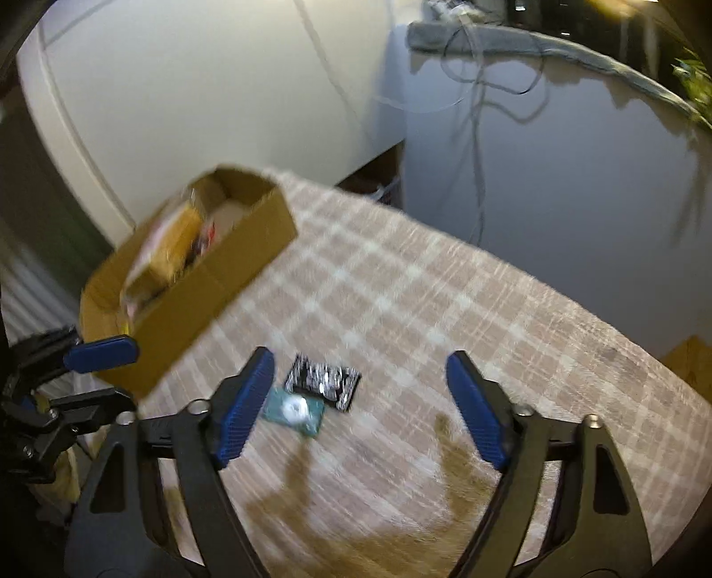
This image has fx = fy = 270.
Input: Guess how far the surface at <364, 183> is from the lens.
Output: 732mm.
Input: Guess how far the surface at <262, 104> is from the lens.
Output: 348mm.
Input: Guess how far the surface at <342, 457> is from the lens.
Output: 149mm.
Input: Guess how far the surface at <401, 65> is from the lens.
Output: 477mm.
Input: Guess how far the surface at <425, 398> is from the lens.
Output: 164mm.
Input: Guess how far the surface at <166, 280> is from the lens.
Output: 204mm.
